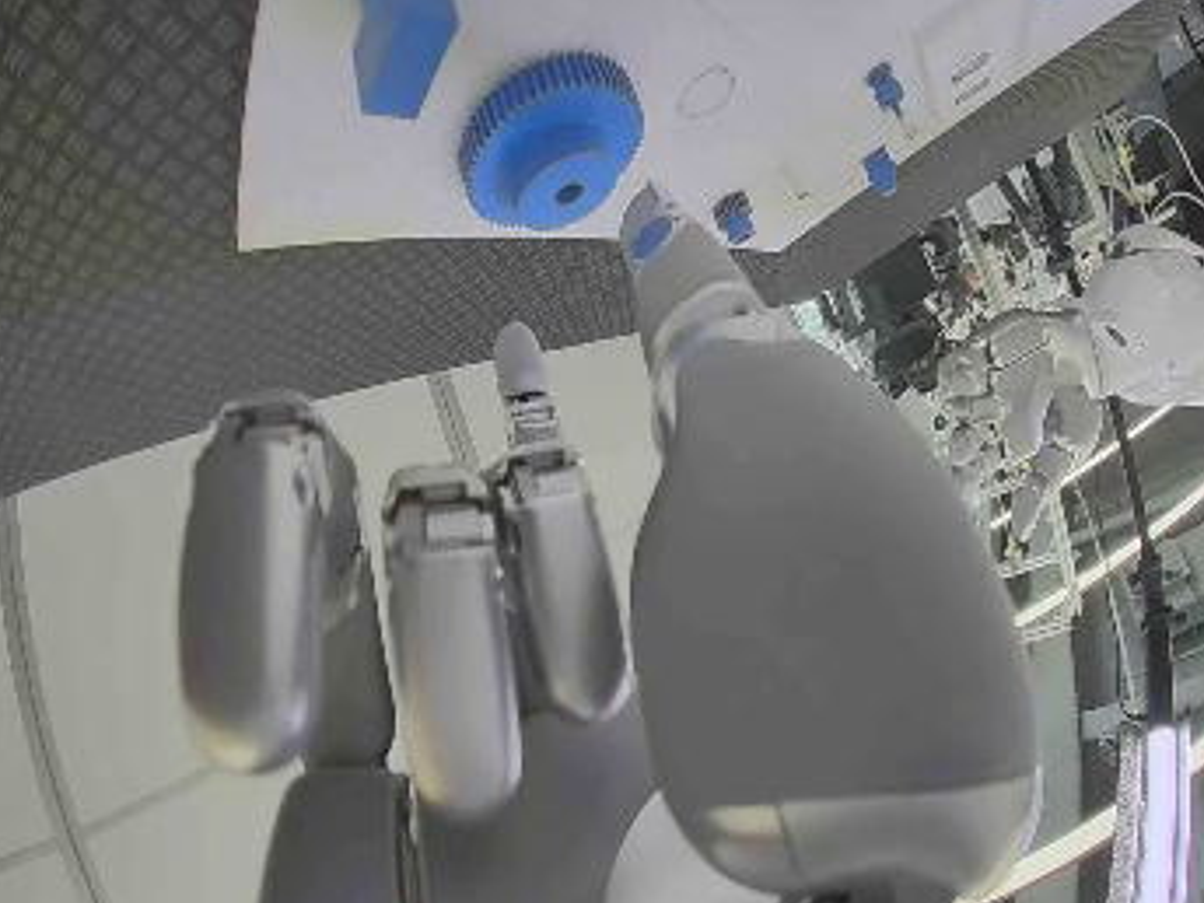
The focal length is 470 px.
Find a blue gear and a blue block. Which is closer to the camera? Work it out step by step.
Blue gear: pixel (558, 134), depth ≈ 12.5 cm
Blue block: pixel (407, 29), depth ≈ 6.4 cm
Compare the depths: 6.4 < 12.5
Answer: blue block
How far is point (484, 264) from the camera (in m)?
0.210
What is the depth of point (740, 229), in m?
0.262
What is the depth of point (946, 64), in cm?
19.2
